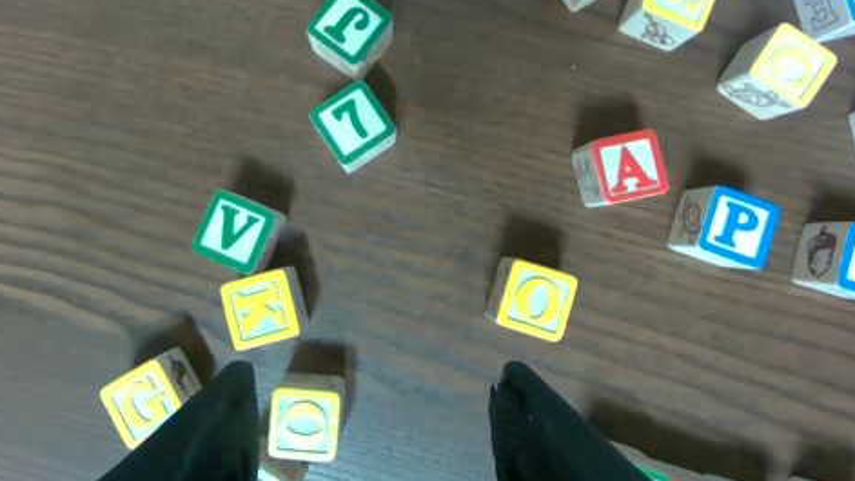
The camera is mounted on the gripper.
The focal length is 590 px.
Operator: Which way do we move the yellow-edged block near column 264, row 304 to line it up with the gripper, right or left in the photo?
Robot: right
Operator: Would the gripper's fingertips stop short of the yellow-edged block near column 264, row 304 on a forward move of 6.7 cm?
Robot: yes
